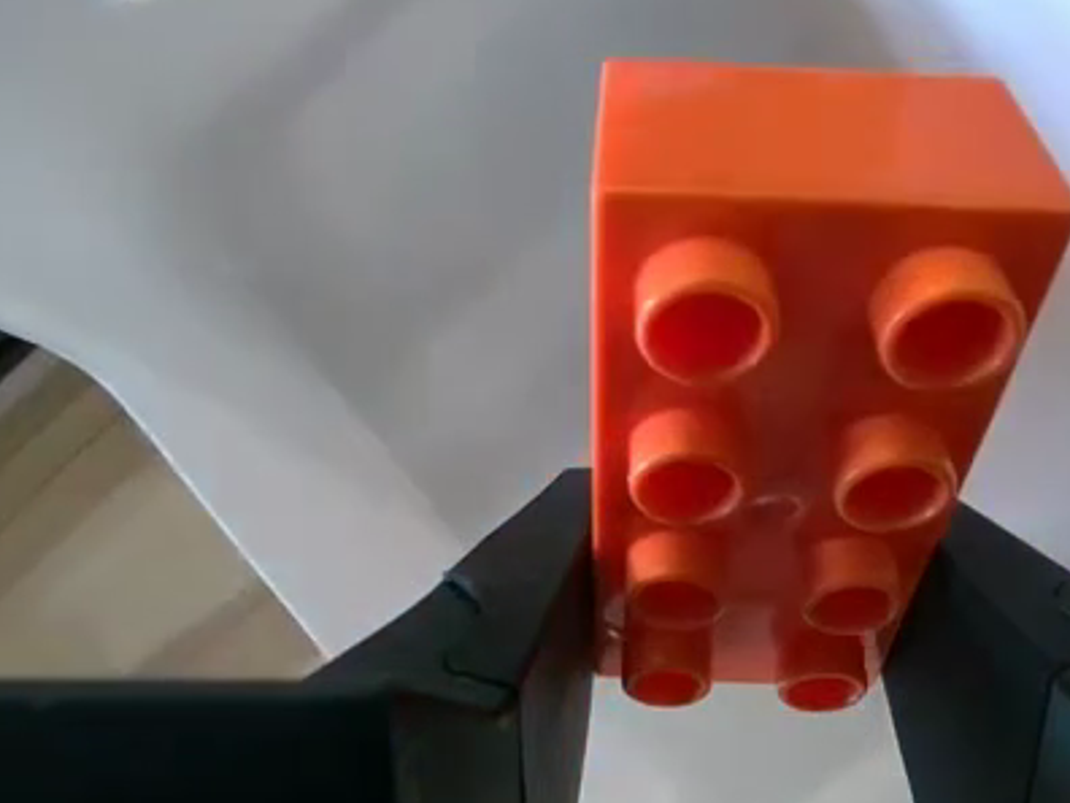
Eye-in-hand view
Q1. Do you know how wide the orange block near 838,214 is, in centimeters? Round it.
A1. 3 cm

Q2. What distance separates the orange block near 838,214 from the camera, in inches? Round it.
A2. 2 in

